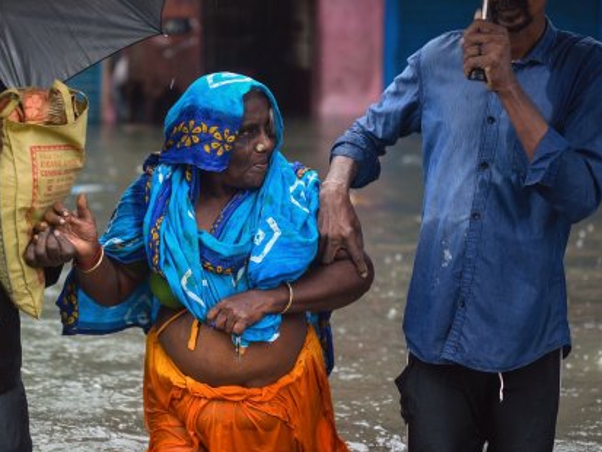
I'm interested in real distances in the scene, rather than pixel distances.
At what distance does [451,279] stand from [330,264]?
410mm

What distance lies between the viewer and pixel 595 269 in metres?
8.26

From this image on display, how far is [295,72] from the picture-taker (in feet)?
60.6

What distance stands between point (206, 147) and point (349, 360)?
8.78 feet

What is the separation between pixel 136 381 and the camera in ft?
19.2

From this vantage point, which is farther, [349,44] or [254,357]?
[349,44]

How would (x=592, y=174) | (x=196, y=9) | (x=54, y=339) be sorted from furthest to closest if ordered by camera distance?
1. (x=196, y=9)
2. (x=54, y=339)
3. (x=592, y=174)

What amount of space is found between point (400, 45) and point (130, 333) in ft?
38.9

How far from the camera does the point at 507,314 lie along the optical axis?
11.8 feet

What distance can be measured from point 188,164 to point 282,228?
0.33 metres

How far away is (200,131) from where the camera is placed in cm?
378

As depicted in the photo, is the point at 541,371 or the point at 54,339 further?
the point at 54,339

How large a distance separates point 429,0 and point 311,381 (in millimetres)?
14781

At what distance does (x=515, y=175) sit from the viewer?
360 cm

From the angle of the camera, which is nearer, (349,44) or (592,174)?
(592,174)

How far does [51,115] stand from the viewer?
3419 mm

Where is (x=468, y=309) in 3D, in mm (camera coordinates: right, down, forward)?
(446, 225, 3631)

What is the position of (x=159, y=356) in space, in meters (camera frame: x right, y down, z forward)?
(-0.43, 0.39, 4.00)

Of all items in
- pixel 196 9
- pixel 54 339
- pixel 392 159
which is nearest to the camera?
pixel 54 339

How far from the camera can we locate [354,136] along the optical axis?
392cm

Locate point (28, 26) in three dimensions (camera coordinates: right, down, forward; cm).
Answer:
(-80, -58, 385)

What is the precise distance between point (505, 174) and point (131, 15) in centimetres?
116

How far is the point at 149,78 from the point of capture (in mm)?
16711
